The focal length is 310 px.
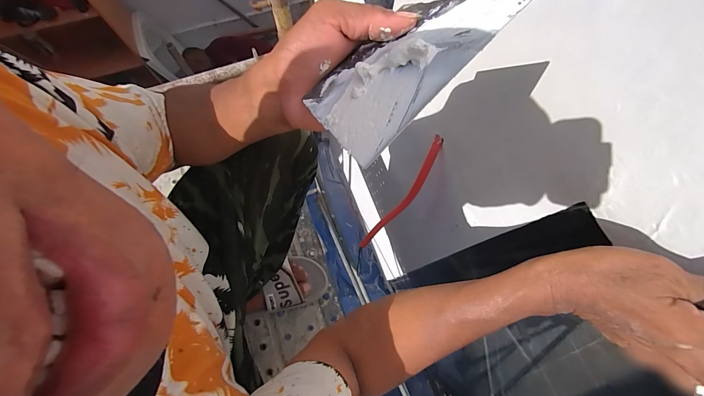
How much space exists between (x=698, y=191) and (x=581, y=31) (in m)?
0.17

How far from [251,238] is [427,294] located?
0.767ft

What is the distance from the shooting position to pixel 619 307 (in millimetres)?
224

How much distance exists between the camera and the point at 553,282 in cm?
25.3

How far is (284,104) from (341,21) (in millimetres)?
70

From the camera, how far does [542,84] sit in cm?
35.8

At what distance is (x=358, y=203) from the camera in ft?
8.78

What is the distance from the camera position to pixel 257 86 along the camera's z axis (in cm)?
23.5

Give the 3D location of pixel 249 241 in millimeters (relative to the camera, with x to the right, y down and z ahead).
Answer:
(-136, 58, 406)

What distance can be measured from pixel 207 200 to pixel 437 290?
0.981 feet

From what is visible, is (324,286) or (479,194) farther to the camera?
(324,286)

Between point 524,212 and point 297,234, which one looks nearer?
point 524,212

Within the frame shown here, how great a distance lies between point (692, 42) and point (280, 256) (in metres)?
0.56

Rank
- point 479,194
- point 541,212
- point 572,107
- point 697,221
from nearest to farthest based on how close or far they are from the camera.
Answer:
point 697,221
point 572,107
point 541,212
point 479,194

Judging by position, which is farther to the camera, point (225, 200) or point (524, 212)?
point (524, 212)

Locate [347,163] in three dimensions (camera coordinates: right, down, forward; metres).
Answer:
(-0.037, -0.300, 2.685)

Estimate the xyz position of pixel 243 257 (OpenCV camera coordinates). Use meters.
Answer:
(-0.148, 0.081, 0.416)

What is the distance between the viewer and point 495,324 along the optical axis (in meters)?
0.28

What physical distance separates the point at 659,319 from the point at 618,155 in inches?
6.22

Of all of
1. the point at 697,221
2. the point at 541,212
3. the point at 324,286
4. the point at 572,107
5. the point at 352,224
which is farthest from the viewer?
the point at 352,224

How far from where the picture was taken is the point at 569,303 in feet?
0.84

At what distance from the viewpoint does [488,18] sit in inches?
7.23

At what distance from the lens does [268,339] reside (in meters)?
0.66
